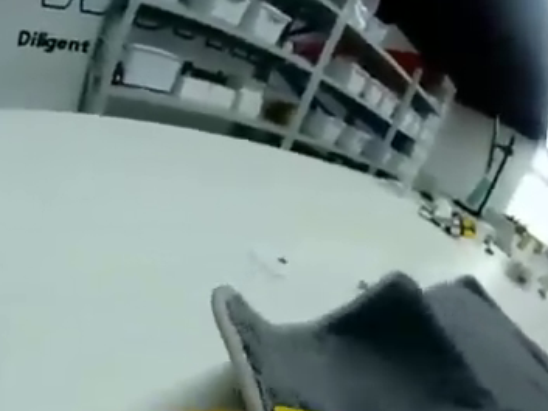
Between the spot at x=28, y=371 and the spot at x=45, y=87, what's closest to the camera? The spot at x=28, y=371.
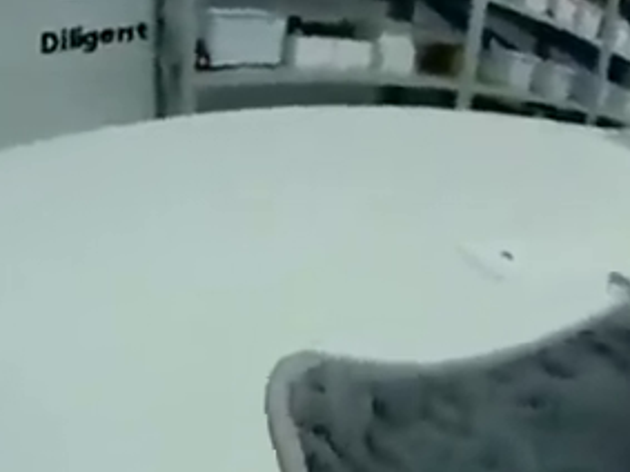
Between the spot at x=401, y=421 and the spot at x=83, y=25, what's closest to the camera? The spot at x=401, y=421.
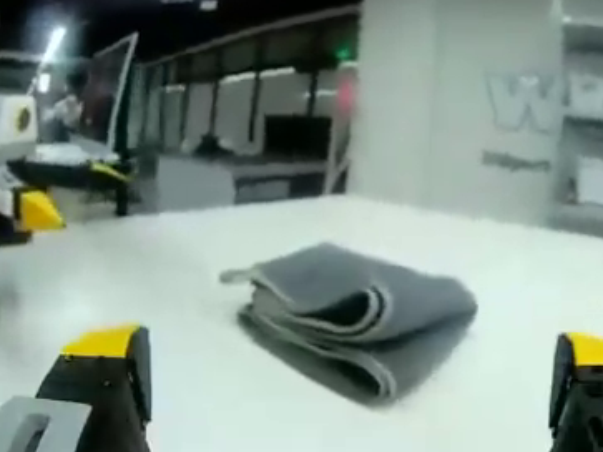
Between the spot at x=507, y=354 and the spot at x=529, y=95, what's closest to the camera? The spot at x=507, y=354.
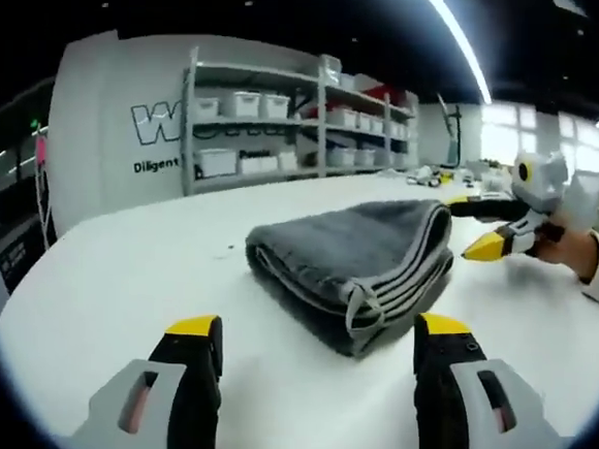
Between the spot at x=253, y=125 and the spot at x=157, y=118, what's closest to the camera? The spot at x=157, y=118.
